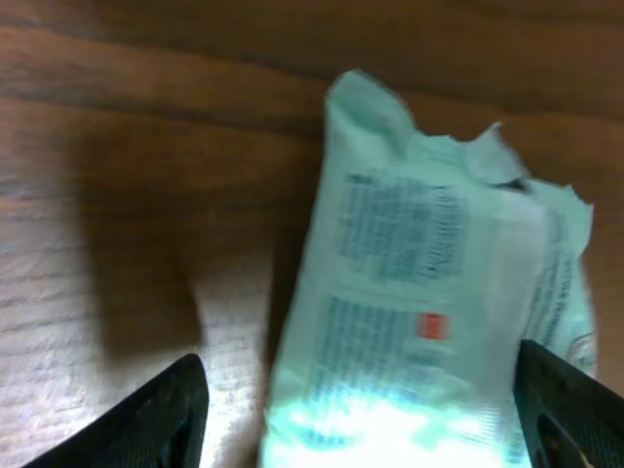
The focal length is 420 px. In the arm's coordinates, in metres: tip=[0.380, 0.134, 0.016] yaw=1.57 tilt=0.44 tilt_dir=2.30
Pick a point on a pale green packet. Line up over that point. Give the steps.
Pale green packet: pixel (432, 299)
Spot straight below the gripper: (347, 385)
Offset right in the picture: about 0.019 m
Offset up in the picture: about 0.020 m
Picture right, in the arm's axes = (cos(yaw), sin(yaw)) = (cos(1.57), sin(1.57)) = (0.001, 1.000)
Picture up, in the arm's axes = (-sin(yaw), cos(yaw)) = (-1.000, 0.001)
Move = offset right * picture right + offset up * picture up = 0.019 * (0.001, 1.000) + 0.020 * (-1.000, 0.001) = (-0.020, 0.019) m
Target = tip + move = (0.380, 0.134) + (-0.020, 0.019) = (0.360, 0.153) m
Distance to move = sqrt((-0.020)^2 + 0.019^2) = 0.028 m
Lined up already (within 0.02 m)? 0.028 >= 0.02, so no
